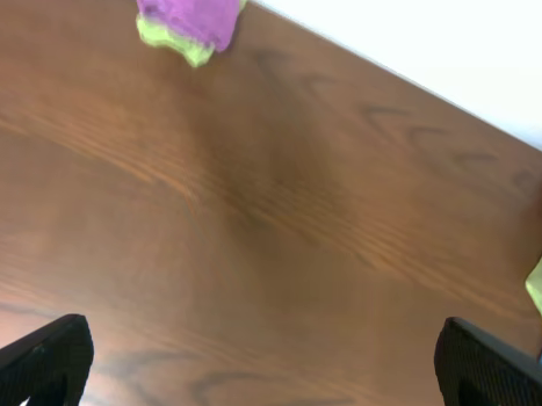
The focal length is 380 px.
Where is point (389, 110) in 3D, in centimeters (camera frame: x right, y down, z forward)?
(20.2, -15.8, 64.8)

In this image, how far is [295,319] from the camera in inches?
19.77

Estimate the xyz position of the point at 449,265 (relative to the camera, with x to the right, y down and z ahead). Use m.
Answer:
(0.287, 0.100, 0.611)

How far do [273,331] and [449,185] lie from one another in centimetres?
39.8

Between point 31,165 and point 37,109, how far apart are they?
73mm

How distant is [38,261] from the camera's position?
0.416 meters

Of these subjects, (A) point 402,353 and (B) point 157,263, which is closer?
(B) point 157,263

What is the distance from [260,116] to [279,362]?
0.343 m

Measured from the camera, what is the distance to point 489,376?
7.5cm

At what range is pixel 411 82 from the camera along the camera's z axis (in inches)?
26.89

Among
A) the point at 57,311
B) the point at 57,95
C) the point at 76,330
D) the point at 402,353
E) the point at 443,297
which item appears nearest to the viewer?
the point at 76,330

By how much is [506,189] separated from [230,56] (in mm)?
547

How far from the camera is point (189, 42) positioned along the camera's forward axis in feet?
1.693

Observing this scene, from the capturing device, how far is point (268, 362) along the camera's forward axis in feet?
1.562

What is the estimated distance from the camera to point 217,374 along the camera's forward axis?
0.453 metres

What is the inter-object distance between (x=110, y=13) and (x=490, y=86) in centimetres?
62.9

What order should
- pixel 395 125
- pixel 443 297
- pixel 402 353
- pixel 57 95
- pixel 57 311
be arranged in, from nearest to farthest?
pixel 57 311, pixel 57 95, pixel 402 353, pixel 443 297, pixel 395 125

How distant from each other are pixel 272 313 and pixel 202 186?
19.2 cm

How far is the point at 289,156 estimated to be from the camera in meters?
0.560

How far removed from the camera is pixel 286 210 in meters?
0.537

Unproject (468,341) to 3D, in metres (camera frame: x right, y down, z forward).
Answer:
(0.043, 0.030, 0.083)

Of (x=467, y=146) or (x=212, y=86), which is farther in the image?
(x=467, y=146)

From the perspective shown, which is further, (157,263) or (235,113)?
(235,113)
